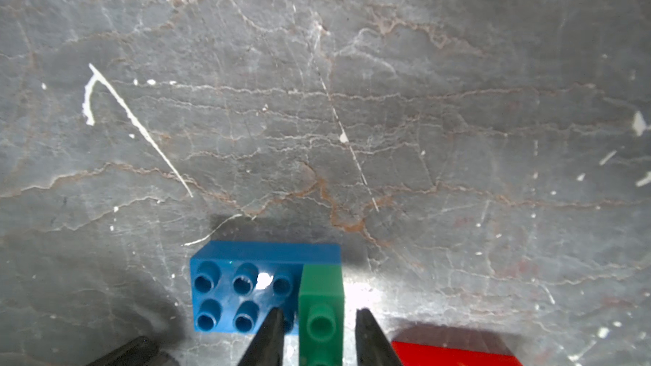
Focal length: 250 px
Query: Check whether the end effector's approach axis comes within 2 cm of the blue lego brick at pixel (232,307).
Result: No
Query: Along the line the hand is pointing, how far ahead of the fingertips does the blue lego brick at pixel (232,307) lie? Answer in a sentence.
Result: The forward distance from the fingertips along the tool axis to the blue lego brick at pixel (232,307) is 5 mm.
